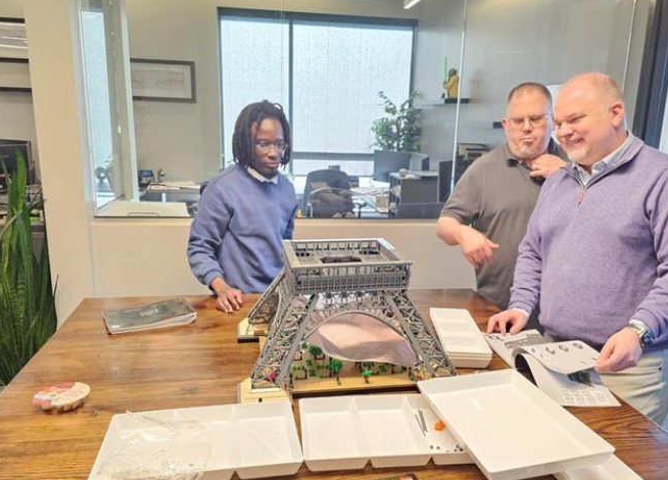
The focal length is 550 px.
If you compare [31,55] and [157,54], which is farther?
[157,54]

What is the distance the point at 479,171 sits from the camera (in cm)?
212

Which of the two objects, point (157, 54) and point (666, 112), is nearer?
point (157, 54)

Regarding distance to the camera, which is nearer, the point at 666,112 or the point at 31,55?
the point at 31,55

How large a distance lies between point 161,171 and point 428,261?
5.69 feet

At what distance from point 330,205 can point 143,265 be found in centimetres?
115

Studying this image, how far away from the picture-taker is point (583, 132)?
151cm

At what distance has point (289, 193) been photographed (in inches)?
84.1

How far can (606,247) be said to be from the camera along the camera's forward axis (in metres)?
1.46

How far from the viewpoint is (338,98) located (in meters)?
3.61

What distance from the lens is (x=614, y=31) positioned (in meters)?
3.26

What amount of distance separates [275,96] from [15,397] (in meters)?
2.64

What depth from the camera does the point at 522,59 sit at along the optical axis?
12.4 ft

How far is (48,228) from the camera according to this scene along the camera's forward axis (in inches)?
115

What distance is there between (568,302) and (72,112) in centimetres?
247

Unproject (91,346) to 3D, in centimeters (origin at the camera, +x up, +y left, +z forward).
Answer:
(-28, 64, 146)

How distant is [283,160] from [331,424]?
1.21 meters

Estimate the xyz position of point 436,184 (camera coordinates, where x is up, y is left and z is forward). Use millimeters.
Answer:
(364, -675, 3597)

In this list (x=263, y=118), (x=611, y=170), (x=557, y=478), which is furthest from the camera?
(x=263, y=118)

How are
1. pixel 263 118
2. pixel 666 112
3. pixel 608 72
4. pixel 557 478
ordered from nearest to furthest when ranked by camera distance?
pixel 557 478 → pixel 263 118 → pixel 608 72 → pixel 666 112

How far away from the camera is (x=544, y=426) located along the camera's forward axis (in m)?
1.02

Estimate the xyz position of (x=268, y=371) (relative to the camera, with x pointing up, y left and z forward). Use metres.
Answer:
(-0.29, 0.15, 1.21)

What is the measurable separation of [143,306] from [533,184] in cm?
143
